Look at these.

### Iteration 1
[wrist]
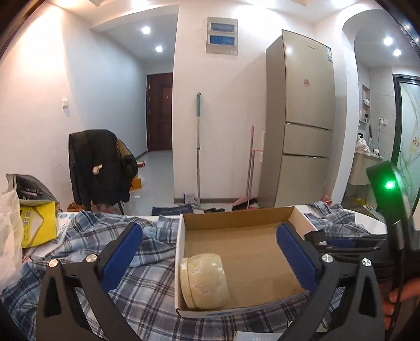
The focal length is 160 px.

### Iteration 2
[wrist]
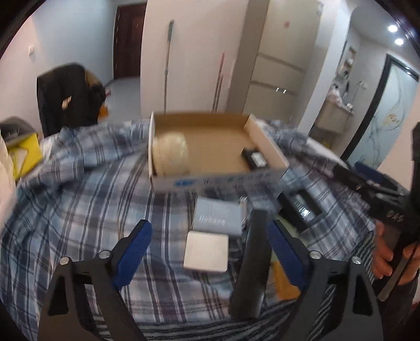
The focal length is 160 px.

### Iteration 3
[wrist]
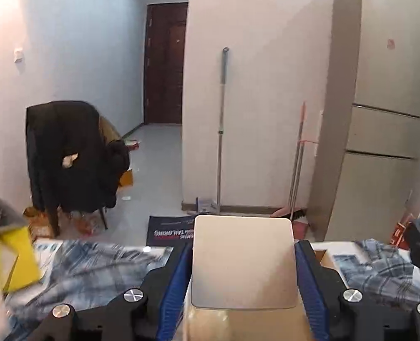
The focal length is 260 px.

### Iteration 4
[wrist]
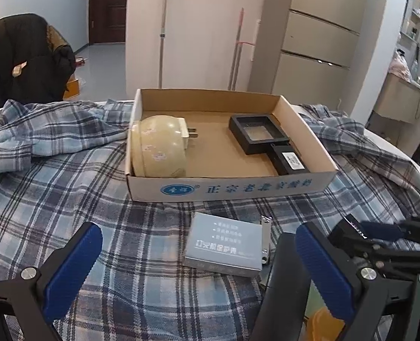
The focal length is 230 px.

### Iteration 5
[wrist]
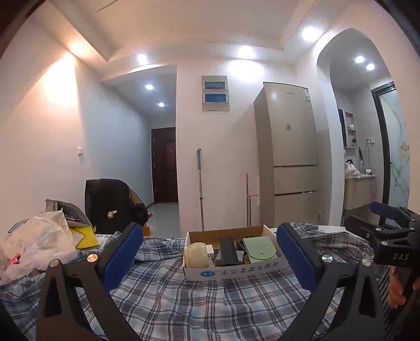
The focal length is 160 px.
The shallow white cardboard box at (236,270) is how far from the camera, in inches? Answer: Roughly 11.3 in
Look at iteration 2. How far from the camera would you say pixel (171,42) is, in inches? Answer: Roughly 42.7 in
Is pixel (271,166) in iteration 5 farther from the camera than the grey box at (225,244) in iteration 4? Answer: Yes
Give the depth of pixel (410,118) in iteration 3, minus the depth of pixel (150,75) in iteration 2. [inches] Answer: -8.9 in
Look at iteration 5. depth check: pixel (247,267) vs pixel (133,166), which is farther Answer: Pixel (133,166)
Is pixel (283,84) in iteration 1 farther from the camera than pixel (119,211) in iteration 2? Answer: Yes
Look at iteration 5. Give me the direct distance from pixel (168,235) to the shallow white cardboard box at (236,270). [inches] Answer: Roughly 86.6 in
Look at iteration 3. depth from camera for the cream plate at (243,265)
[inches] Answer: Roughly 4.1 in
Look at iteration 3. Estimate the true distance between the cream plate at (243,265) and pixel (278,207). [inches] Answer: Roughly 73.7 in
